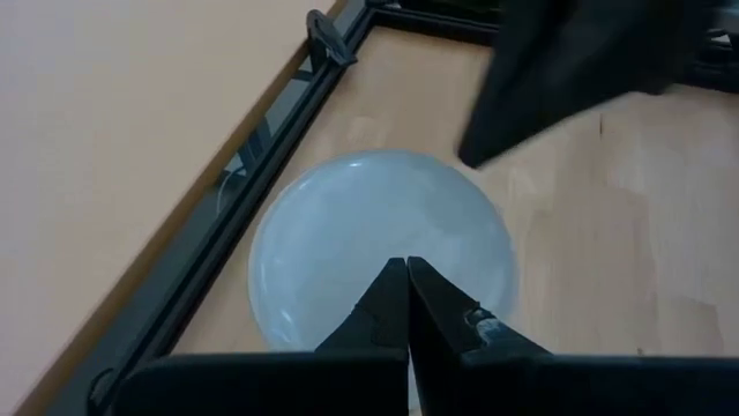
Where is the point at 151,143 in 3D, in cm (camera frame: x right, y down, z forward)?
(-23.7, -7.2, 39.8)

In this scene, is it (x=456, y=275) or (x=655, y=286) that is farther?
(x=655, y=286)

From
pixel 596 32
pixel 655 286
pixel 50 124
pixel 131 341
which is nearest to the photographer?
pixel 596 32

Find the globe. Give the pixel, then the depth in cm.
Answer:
[381, 247], 13.9 cm

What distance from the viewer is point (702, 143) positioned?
1.279 ft

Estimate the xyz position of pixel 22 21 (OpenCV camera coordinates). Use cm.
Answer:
(-50.2, -27.2, 53.2)

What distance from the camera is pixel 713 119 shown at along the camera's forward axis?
0.410 metres

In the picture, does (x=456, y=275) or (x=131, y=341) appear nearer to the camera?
(x=456, y=275)

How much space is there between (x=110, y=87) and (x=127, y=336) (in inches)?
12.98

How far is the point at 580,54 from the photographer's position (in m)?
0.128

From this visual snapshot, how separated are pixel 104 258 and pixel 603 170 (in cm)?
47.5

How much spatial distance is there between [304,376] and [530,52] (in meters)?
0.138

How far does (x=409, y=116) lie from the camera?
1.369 feet

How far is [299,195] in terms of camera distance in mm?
144

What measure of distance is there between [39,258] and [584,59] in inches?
16.76

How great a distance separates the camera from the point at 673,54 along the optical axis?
0.124 meters

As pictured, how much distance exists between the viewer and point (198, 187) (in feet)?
1.216

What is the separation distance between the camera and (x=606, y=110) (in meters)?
0.421
